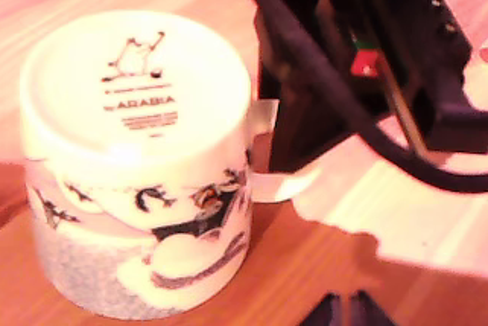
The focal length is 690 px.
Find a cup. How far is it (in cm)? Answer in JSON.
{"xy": [137, 172], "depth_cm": 19.8}
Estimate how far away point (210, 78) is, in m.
0.222
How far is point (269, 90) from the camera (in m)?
0.255
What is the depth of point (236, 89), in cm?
22.1
